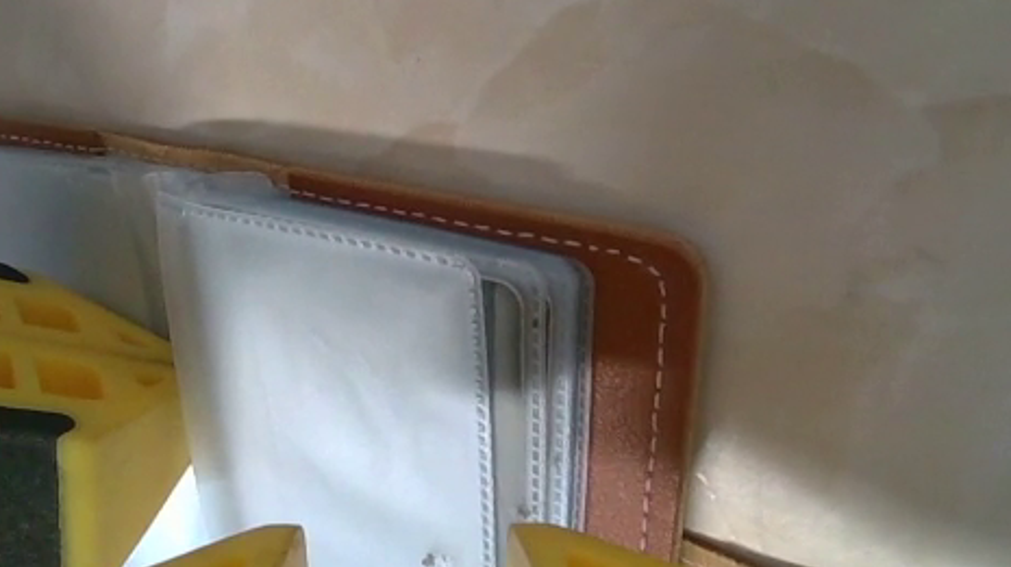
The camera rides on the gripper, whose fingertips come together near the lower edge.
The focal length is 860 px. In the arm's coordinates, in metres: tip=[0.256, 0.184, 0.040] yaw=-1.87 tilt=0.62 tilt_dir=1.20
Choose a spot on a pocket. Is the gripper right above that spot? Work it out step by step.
Pocket: at (338, 450)
Where the gripper would land: (506, 461)
Gap right in the picture ≈ -0.026 m
Gap up in the picture ≈ -0.009 m
Picture right, in the arm's axes = (cos(yaw), sin(yaw)) = (cos(-1.87), sin(-1.87)) = (-0.295, -0.956)
Picture up, in the arm's axes = (-sin(yaw), cos(yaw)) = (0.956, -0.295)
Move = gap right × picture right + gap up × picture up = -0.026 × (-0.295, -0.956) + (-0.009) × (0.956, -0.295) = (-0.001, 0.028) m
New position = tip + move = (0.256, 0.184) + (-0.001, 0.028) = (0.255, 0.212) m
Distance to move = √((-0.001)² + 0.028²) = 0.028 m
Lined up (within 0.02 m)? 0.028 ≥ 0.02, so no
